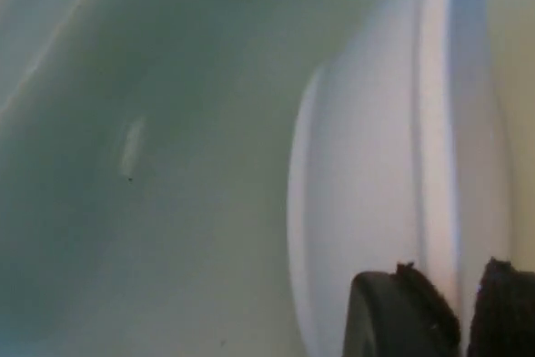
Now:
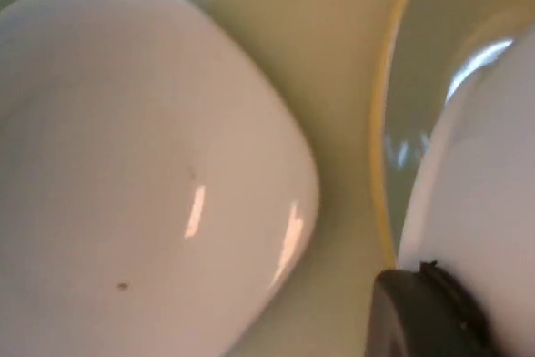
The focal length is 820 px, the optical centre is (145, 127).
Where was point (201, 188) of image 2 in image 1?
hidden
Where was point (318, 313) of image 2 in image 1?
out of view
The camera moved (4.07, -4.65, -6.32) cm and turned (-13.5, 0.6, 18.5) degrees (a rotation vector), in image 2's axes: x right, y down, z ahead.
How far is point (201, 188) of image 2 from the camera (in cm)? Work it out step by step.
In image 1: hidden, so can't triangulate
Estimated depth ≈ 28.1 cm
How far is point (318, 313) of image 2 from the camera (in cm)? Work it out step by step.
In image 1: out of view, so can't triangulate
Estimated depth ≈ 30.1 cm
